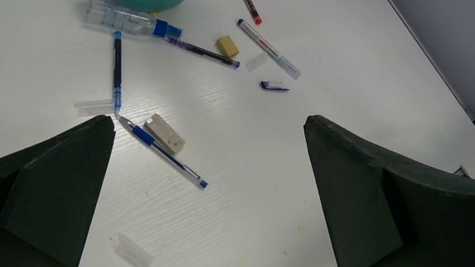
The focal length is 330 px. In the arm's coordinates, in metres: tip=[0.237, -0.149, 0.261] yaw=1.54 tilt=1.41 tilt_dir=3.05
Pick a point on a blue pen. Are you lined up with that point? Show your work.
Blue pen: at (116, 87)
Where the gripper would land if lowered straight down: (132, 206)
Error right in the image: about -0.037 m
Error up in the image: about 0.138 m
Image right, in the arm's axes = (cos(yaw), sin(yaw)) = (cos(1.54), sin(1.54)) = (0.031, 1.000)
Image up, in the arm's axes = (-sin(yaw), cos(yaw)) = (-1.000, 0.031)
Move = error right * image right + error up * image up = -0.037 * (0.031, 1.000) + 0.138 * (-1.000, 0.031) = (-0.139, -0.033) m
New position = tip + move = (0.237, -0.149) + (-0.139, -0.033) = (0.098, -0.182) m
Length of the move = sqrt((-0.139)^2 + (-0.033)^2) = 0.143 m
Lined up (within 0.02 m)? 0.143 >= 0.02, so no
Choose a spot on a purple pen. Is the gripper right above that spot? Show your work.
Purple pen: at (173, 41)
Where the gripper would land if lowered straight down: (132, 206)
Error right in the image: about 0.029 m
Error up in the image: about 0.225 m
Image right, in the arm's axes = (cos(yaw), sin(yaw)) = (cos(1.54), sin(1.54)) = (0.031, 1.000)
Image up, in the arm's axes = (-sin(yaw), cos(yaw)) = (-1.000, 0.031)
Move = error right * image right + error up * image up = 0.029 * (0.031, 1.000) + 0.225 * (-1.000, 0.031) = (-0.224, 0.036) m
New position = tip + move = (0.237, -0.149) + (-0.224, 0.036) = (0.013, -0.113) m
Length of the move = sqrt((-0.224)^2 + 0.036^2) = 0.227 m
Lined up (within 0.02 m)? 0.227 >= 0.02, so no
